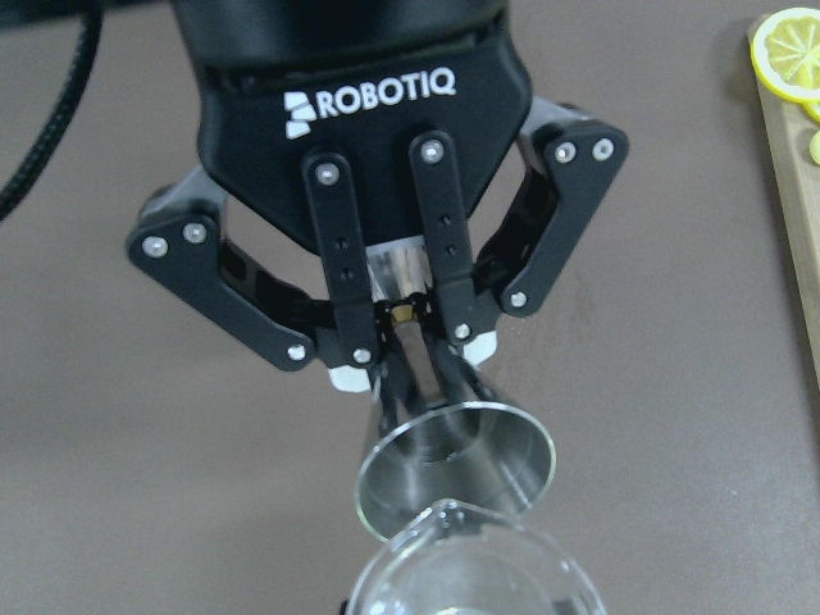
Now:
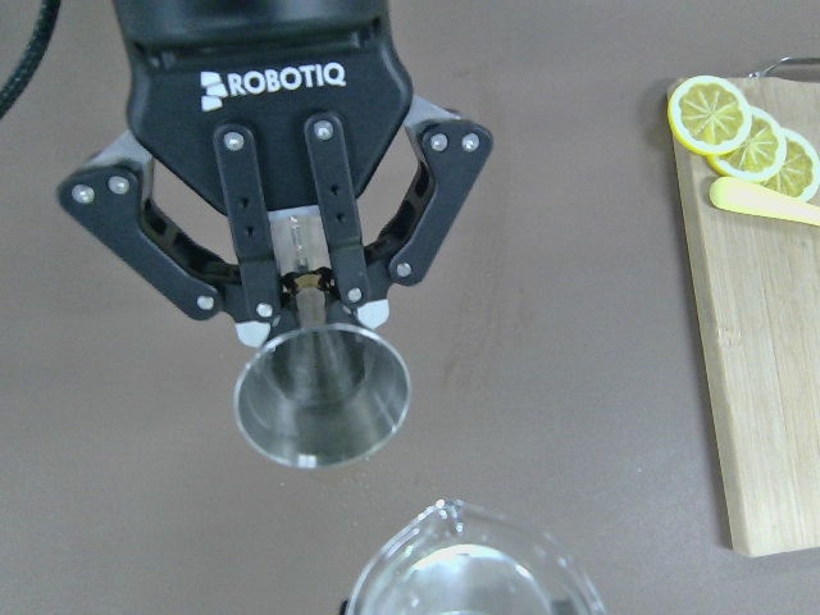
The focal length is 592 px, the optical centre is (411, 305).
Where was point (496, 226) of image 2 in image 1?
hidden
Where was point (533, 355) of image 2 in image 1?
[595, 353]
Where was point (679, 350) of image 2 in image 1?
[779, 343]
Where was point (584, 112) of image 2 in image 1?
[647, 62]
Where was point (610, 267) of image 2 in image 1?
[687, 244]
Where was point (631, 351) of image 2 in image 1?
[717, 346]
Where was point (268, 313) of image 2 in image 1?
moved
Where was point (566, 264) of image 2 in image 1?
[632, 243]
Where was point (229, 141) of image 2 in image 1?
moved
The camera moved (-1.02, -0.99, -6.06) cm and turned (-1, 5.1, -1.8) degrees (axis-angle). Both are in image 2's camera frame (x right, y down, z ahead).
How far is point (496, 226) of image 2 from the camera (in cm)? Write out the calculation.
Same point in image 1: hidden, so can't triangulate
Depth by eye ≈ 40.7 cm
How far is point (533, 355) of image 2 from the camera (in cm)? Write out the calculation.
Same point in image 1: (595, 353)
Lens distortion: small
With the camera's turn undone = (595, 353) rotated by (1, -5.1, 1.8) degrees = (537, 346)
Disparity in y = 346 − 355 = -9 px, too small to triangulate
Depth by eye ≈ 39.8 cm
